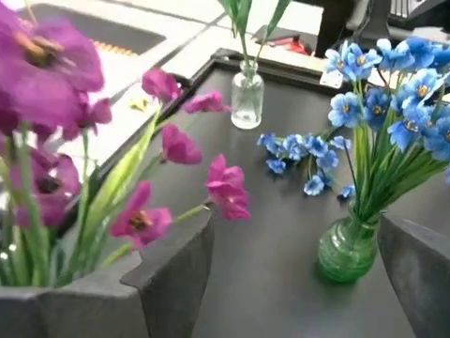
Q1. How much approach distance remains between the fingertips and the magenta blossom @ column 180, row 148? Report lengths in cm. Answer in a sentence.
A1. In the gripper's forward direction, the gap from the tips to the magenta blossom @ column 180, row 148 measures 7.4 cm.

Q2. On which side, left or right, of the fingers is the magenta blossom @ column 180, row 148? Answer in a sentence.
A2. Relative to the end effector, the magenta blossom @ column 180, row 148 falls on the left.

